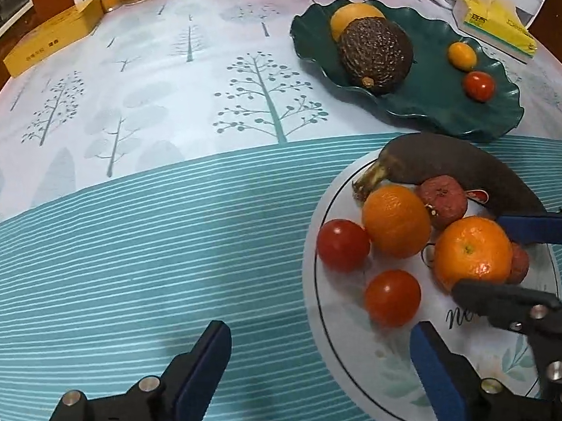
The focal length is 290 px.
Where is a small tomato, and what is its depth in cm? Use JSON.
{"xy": [391, 297], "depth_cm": 13.5}
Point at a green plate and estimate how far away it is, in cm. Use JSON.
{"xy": [501, 112], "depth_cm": 22.1}
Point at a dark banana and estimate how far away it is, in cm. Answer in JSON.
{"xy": [457, 165], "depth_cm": 16.6}
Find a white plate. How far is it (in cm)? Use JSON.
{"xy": [395, 384], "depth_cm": 14.0}
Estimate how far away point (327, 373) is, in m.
0.14
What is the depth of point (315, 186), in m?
0.18
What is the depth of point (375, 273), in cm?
16.2
